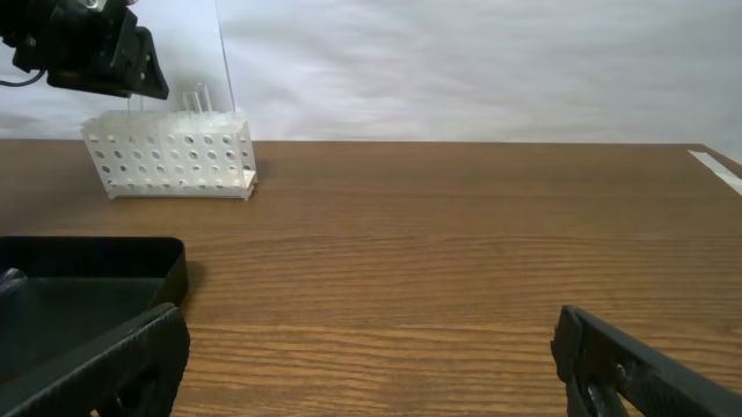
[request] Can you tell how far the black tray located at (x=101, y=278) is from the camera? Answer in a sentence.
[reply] It's 13.7 inches away.
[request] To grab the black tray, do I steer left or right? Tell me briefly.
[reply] Going by the photo, left.
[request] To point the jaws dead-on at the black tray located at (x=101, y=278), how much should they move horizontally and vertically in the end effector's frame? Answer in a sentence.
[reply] It's 9.9 inches to the left and 5.7 inches down.
